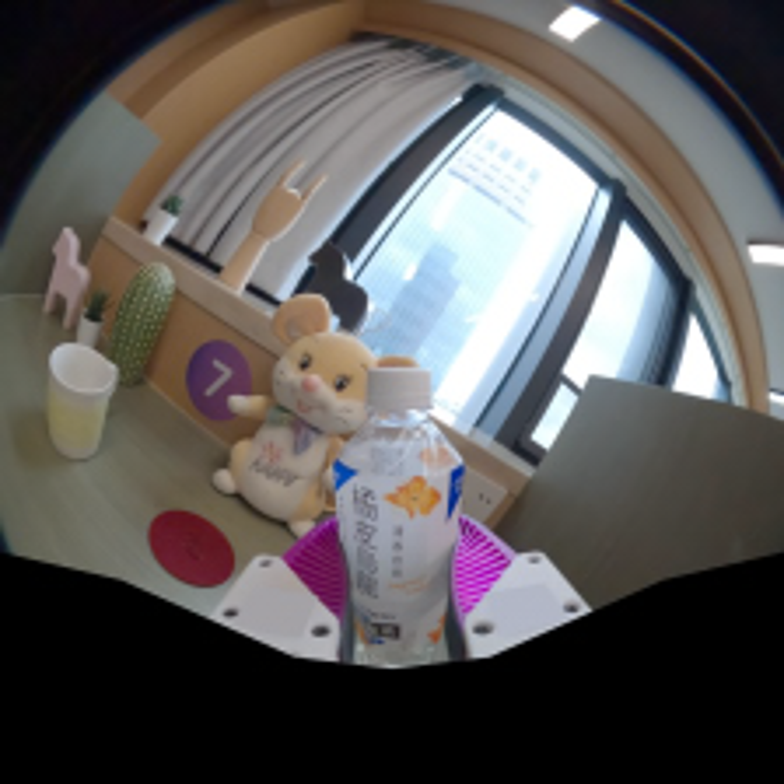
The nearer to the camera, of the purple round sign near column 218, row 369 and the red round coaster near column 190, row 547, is the red round coaster.
